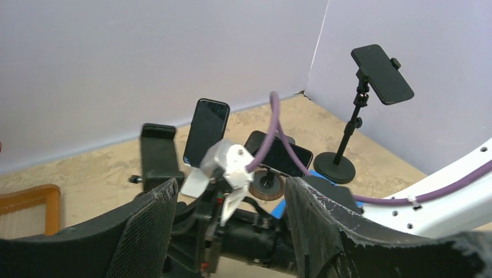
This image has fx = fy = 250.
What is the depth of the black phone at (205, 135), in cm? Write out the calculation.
Actual size ≈ 14.9 cm
Opposite edges: (198, 166), (214, 100)
Size in pixels = √((214 − 198)² + (166 − 100)²) = 68 px
Distance = focal length × actual size ÷ size in pixels = 250 × 14.9 ÷ 68 = 54.8 cm
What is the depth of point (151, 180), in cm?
21.8
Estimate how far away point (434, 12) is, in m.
0.631
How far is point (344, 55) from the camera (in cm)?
87.8
